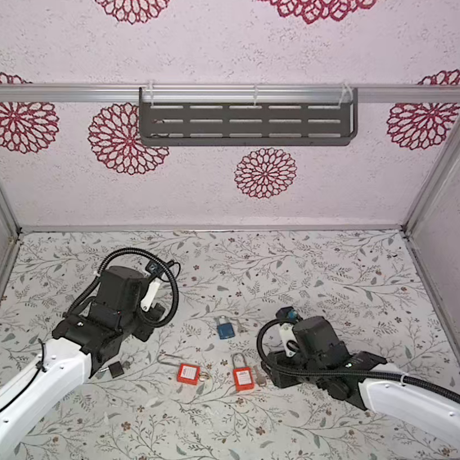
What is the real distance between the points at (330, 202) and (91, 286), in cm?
83.8
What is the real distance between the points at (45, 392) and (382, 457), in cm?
69.2
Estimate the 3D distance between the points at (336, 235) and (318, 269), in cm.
15.2
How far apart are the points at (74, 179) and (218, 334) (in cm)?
57.3
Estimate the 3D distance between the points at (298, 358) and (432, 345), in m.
0.435
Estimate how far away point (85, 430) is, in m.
0.869
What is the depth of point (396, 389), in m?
0.570
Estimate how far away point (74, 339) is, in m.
0.574
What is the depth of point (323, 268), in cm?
115.1
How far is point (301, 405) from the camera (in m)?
0.907
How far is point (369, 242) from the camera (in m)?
1.213
